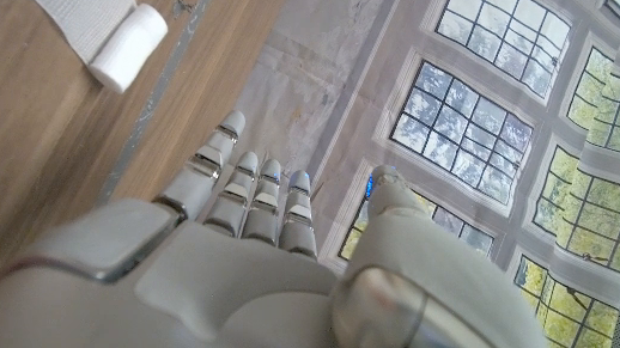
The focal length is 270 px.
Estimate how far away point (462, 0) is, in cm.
55.3
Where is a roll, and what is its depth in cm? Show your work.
Pixel: (128, 44)
Endpoints: (102, 84), (157, 10)
Size in pixels = √((157 − 102)² + (84 − 10)²) = 92 px
Actual size ≈ 5.7 cm
Distance from the camera = focal length × actual size / size in pixels = 270 × 5.7 / 92 = 16.7 cm
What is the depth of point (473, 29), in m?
0.55
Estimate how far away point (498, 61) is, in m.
0.55
